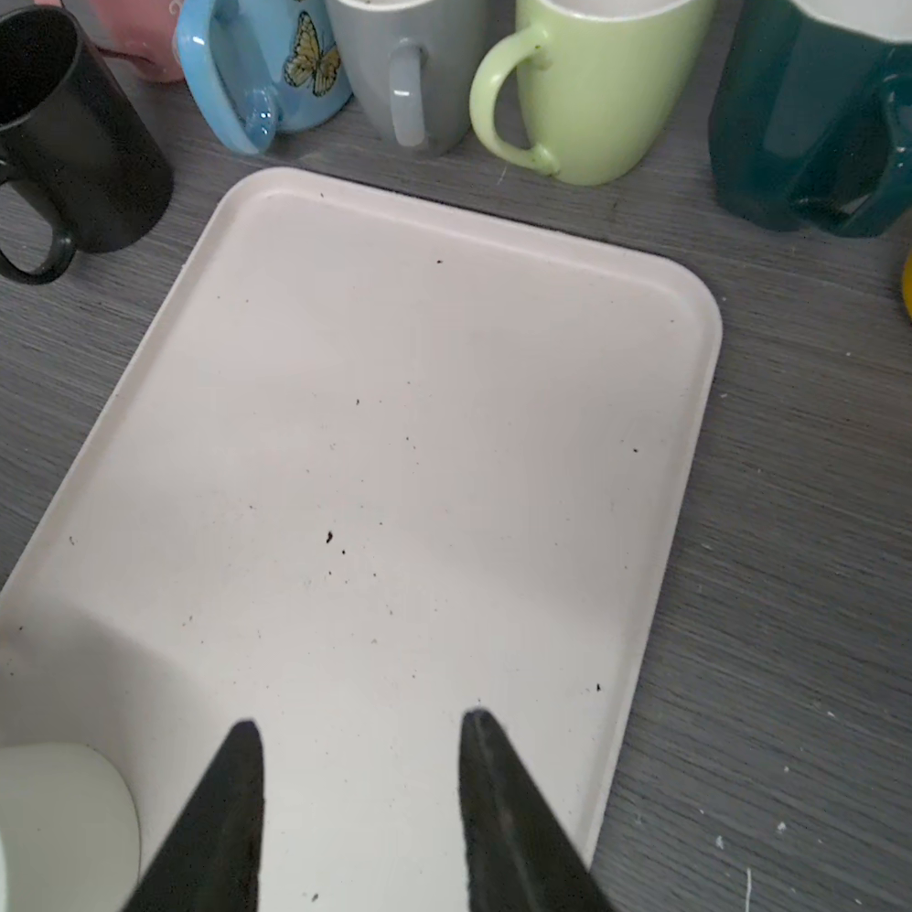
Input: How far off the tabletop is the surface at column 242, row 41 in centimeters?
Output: 7.1 cm
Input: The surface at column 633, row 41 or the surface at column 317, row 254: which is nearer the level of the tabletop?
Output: the surface at column 317, row 254
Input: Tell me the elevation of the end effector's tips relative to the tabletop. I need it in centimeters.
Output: 17.2 cm
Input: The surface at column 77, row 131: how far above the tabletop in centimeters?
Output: 7.6 cm
